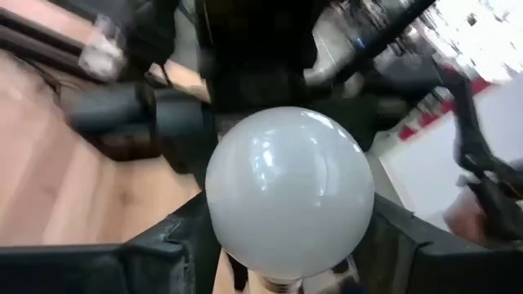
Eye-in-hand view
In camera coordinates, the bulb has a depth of 7.2cm.
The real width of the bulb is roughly 5.0cm.
